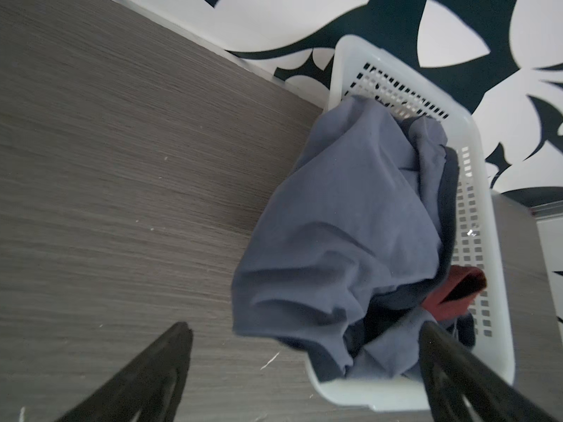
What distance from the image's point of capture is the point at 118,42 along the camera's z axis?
0.28 m

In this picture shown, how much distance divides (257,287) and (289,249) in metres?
0.03

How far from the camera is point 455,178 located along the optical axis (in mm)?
219

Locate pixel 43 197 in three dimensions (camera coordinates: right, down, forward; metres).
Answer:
(-0.206, -0.011, 0.223)

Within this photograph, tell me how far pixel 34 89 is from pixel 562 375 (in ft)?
3.08

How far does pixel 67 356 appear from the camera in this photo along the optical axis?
207 mm

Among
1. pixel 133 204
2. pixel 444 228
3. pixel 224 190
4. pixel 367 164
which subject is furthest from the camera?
pixel 224 190

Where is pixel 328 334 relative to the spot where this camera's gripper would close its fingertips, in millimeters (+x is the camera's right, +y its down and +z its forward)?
(24, 28, 60)

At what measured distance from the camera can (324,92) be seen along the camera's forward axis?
398mm

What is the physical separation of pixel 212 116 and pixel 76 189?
0.15m

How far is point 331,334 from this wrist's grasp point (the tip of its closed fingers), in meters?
0.07

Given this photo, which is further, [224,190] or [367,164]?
[224,190]

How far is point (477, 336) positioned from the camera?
27.1cm

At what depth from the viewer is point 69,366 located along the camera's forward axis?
206 millimetres

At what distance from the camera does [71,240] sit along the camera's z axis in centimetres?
22.3

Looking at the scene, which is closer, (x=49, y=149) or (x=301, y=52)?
(x=49, y=149)

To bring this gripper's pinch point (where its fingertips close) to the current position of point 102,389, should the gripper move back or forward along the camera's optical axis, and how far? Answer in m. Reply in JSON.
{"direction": "back", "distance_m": 0.029}

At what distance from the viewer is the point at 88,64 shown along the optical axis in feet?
0.86

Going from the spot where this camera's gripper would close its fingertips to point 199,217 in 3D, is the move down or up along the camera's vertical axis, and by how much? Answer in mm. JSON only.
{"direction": "up", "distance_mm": 41}

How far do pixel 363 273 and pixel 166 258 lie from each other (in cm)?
18.9

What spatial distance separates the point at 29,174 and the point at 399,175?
0.32 metres

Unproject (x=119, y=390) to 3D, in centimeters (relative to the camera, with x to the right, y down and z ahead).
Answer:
(-4.1, 4.3, 6.6)

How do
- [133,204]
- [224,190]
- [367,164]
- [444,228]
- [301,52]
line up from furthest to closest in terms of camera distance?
[301,52] → [224,190] → [133,204] → [444,228] → [367,164]

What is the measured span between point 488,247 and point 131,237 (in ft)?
1.36

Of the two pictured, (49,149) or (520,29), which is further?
(520,29)

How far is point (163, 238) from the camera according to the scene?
24.9 centimetres

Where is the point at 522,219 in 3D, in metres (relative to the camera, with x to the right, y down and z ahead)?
(0.604, 0.020, 0.540)
